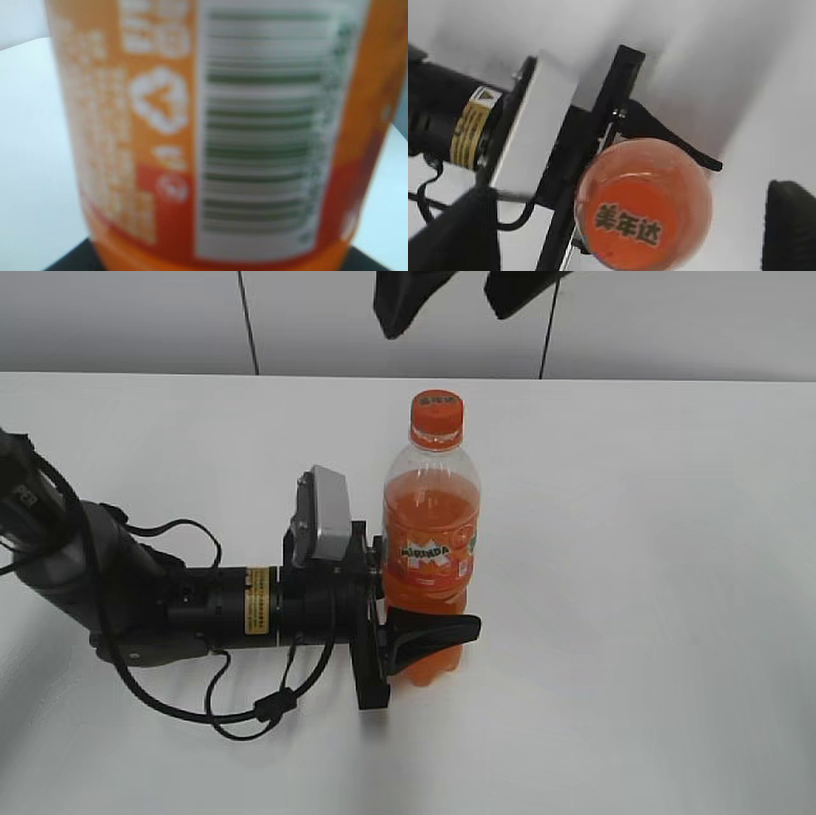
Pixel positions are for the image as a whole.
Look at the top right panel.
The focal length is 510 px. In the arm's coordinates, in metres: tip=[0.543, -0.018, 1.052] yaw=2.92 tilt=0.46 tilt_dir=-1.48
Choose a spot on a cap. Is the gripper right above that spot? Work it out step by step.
Cap: at (634, 223)
Going straight down, the gripper lands at: (653, 195)
Gap right in the image ≈ -0.005 m
Gap up in the image ≈ -0.008 m
Image right, in the arm's axes = (cos(yaw), sin(yaw)) = (cos(2.92), sin(2.92)) = (-0.976, 0.220)
Image up, in the arm's axes = (-sin(yaw), cos(yaw)) = (-0.220, -0.976)
Move = gap right · image right + gap up · image up = -0.005 · (-0.976, 0.220) + (-0.008) · (-0.220, -0.976) = (0.007, 0.007) m
Target = tip + move = (0.543, -0.018) + (0.007, 0.007) = (0.550, -0.011) m
Distance to move = √(0.007² + 0.007²) = 0.010 m
Lined up (within 0.02 m)? 0.010 < 0.02, so yes
